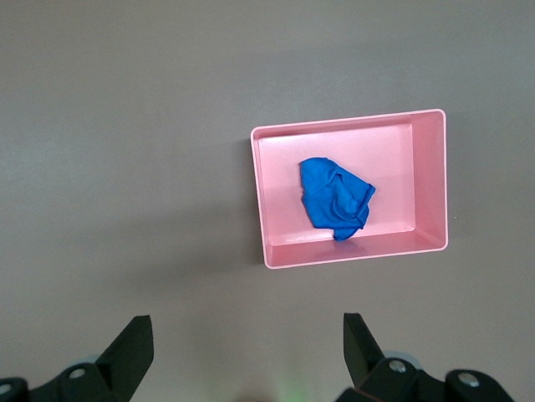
From the image, the width of the cloth located at x=337, y=197 is estimated at 14.7 cm.
In the real scene, the pink bin located at x=394, y=151 and the cloth located at x=337, y=197 are separated by 14.4 cm, point to point.
Measured from the camera, the pink bin located at x=394, y=151 is 62.4 cm away.
